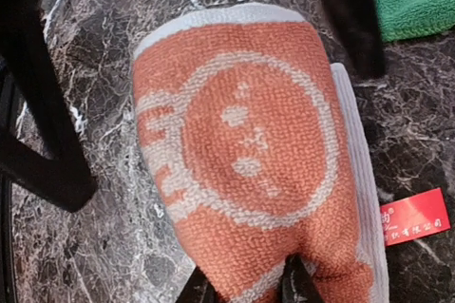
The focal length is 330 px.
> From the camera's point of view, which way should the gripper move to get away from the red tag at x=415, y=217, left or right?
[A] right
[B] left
B
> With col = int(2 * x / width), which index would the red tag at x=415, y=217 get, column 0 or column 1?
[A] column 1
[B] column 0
A
